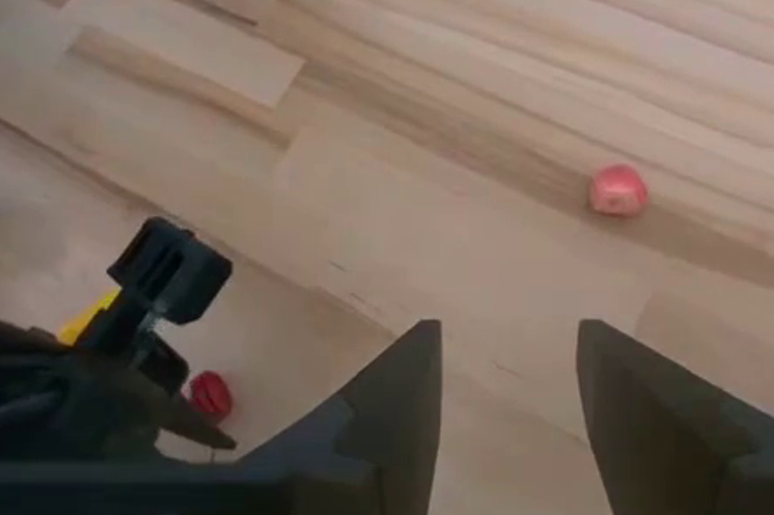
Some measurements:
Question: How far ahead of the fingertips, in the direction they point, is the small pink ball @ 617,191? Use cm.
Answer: Estimated 21 cm.

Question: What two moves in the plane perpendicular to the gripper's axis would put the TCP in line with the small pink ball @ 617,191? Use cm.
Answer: The alignment correction needed for the small pink ball @ 617,191 in the tool frame is 8 cm to the right and 3 cm down.

